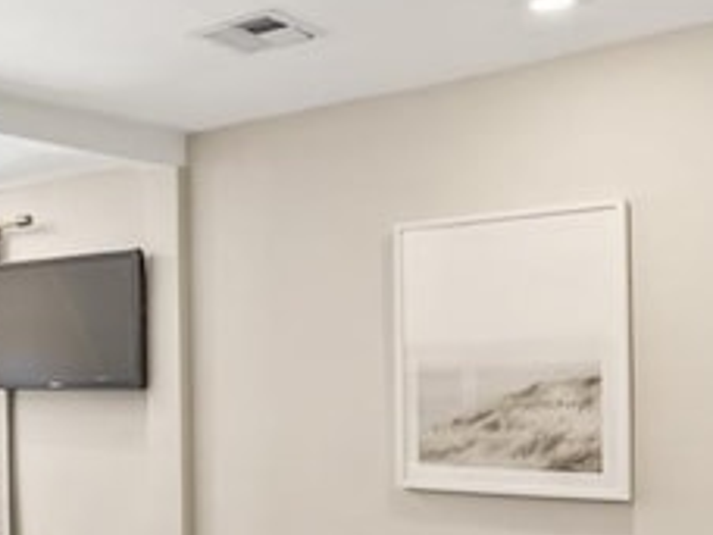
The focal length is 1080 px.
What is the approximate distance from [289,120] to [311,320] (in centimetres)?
78

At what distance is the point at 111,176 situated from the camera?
4.80 metres

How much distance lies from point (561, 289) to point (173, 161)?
1.69m

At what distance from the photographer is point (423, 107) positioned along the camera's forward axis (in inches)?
160

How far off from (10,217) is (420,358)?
2.28m

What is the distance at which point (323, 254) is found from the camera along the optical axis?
4233 mm

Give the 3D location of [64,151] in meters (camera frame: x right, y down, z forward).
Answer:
(-1.13, -0.46, 4.18)

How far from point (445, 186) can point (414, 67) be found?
0.42 metres

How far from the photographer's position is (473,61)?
12.5 feet

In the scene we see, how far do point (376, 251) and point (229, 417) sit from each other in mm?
910

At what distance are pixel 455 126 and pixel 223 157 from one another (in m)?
1.01

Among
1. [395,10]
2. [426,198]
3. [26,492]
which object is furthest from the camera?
[26,492]

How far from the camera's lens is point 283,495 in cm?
421

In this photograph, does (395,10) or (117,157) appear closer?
(395,10)

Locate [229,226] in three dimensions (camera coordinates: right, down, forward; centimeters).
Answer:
(-52, -17, 448)

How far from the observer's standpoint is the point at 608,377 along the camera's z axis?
363 centimetres

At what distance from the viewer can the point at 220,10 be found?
125 inches

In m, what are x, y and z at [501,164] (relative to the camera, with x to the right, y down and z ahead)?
(0.45, -0.33, 3.91)

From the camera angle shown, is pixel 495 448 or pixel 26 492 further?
pixel 26 492

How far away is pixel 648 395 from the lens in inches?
141

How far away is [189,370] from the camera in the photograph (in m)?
4.51

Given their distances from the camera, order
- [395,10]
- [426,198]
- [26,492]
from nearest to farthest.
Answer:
[395,10]
[426,198]
[26,492]

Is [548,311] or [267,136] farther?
[267,136]
